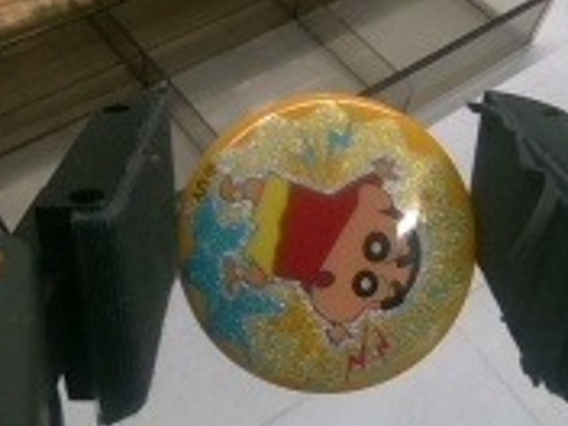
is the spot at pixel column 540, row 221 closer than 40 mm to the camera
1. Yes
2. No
2
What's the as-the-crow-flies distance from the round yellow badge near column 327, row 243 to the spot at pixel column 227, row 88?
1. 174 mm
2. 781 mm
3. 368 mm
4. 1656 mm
1
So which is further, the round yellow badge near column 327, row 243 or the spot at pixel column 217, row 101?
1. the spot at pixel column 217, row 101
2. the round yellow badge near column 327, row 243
1
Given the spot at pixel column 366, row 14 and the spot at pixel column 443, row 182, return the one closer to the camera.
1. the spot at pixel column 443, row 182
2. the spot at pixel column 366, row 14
1
